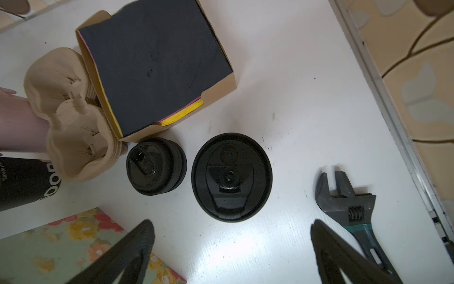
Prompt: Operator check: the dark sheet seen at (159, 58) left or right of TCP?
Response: Left

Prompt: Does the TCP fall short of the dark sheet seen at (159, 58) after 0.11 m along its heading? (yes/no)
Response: Yes

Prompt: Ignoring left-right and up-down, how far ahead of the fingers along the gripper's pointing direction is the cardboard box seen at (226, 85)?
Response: Approx. 0.211 m

